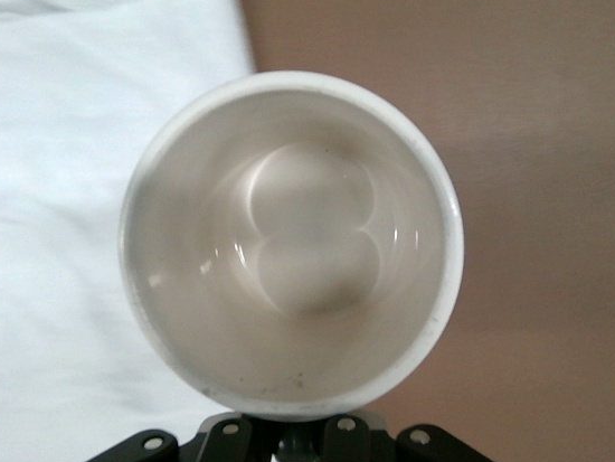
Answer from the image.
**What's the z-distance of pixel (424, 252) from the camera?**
15.5 cm, roughly.

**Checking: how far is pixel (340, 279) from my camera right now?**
20.3 cm from the camera.

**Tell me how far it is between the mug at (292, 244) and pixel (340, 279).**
That's roughly 2.8 cm.

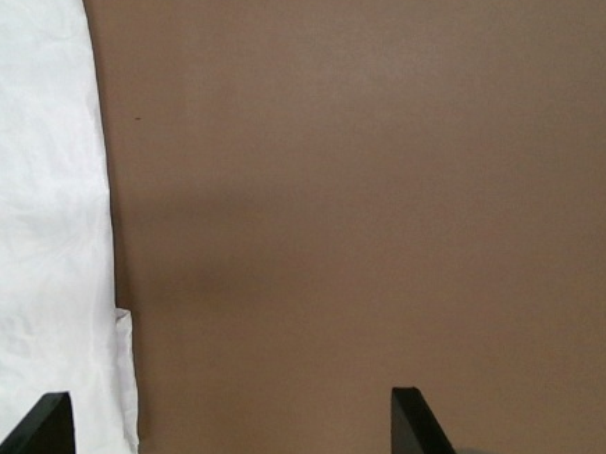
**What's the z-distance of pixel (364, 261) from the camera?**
63.4 cm, roughly.

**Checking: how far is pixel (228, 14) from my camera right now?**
57.5 cm from the camera.

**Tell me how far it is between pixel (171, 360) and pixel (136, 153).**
That's roughly 25.4 cm.

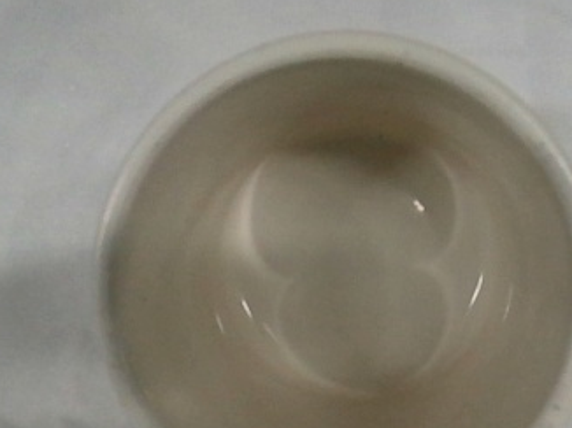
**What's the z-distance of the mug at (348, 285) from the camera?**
19.3 cm, roughly.

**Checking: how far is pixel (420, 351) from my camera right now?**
19.0 cm from the camera.

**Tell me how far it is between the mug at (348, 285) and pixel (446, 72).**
That's roughly 6.5 cm.

